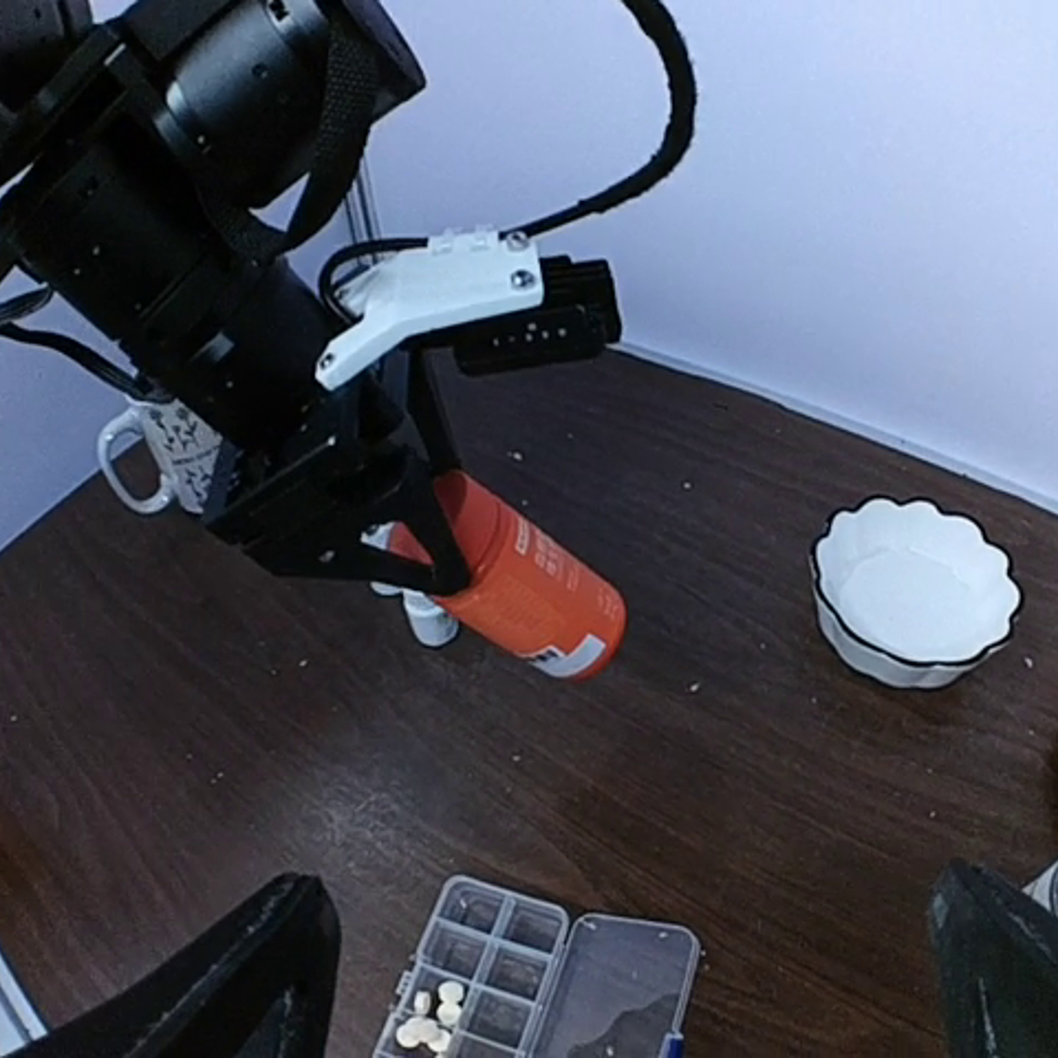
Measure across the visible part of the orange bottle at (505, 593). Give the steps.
Physical span ~ 5.0 cm
Endpoints: (477, 630), (548, 538)
Span in the image = sqrt((548 - 477)**2 + (630 - 538)**2) = 116 px
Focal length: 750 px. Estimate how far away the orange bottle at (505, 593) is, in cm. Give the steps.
Distance = focal length * physical span / span in the image = 750 * 5.0 / 116 = 32.3 cm
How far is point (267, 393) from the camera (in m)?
0.21
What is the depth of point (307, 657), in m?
0.46
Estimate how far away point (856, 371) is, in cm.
61.0
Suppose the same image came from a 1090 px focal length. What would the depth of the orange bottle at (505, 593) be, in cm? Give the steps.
Distance = focal length * physical span / span in the image = 1090 * 5.0 / 116 = 47.0 cm
